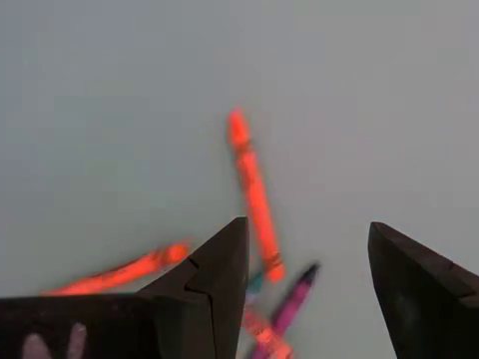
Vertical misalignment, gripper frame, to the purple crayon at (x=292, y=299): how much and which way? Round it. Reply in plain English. From the hand camera's perspective, the purple crayon at (x=292, y=299) is offset from the gripper centerline by 6 centimeters down.
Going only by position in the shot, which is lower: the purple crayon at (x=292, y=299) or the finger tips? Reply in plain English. The purple crayon at (x=292, y=299) is lower in the shot.
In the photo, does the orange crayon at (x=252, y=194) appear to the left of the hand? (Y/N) Y.
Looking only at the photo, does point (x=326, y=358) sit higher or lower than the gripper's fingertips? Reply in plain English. In the photo, point (x=326, y=358) appears lower than the gripper's fingertips.
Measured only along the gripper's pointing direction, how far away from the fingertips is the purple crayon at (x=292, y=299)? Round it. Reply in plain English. In the pointing direction, the distance still to close between the jaws and the purple crayon at (x=292, y=299) is 4 centimeters.
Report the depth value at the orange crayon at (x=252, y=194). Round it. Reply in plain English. Seen from the camera, the orange crayon at (x=252, y=194) lies at a depth of 16 centimeters.
